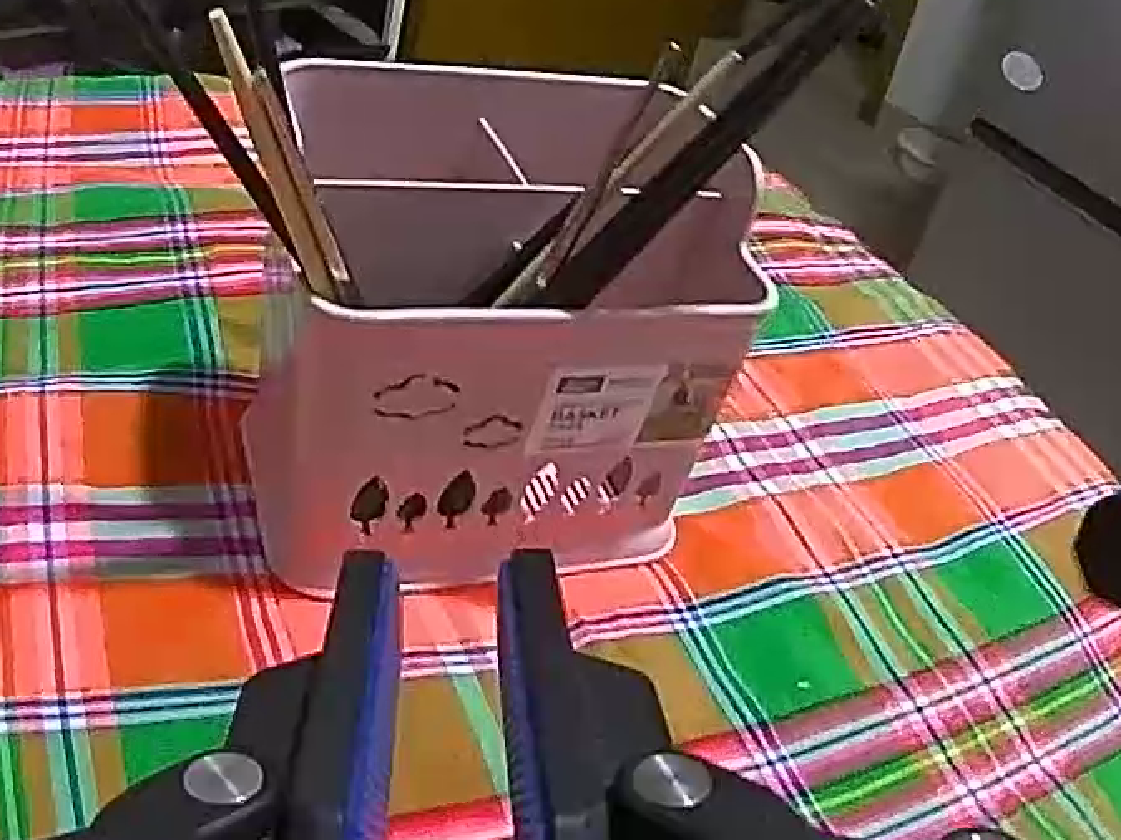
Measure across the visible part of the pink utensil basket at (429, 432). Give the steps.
Physical size ≈ 16.8 cm
Edge pixels: (494, 573), (526, 74)
Size in the image = √((526 − 494)² + (573 − 74)²) = 500 px
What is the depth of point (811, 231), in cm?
58.0
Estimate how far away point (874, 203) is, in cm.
253.7
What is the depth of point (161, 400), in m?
0.367
